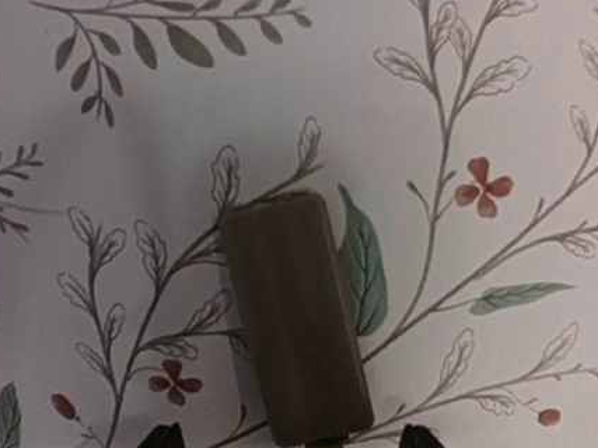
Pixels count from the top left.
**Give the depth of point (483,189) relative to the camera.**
About 10.6 cm.

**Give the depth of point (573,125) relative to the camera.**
About 10.5 cm.

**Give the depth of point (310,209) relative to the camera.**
About 10.1 cm.

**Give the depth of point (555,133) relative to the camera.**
About 10.5 cm.

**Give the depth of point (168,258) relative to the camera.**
About 10.6 cm.

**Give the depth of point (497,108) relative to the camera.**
About 10.4 cm.

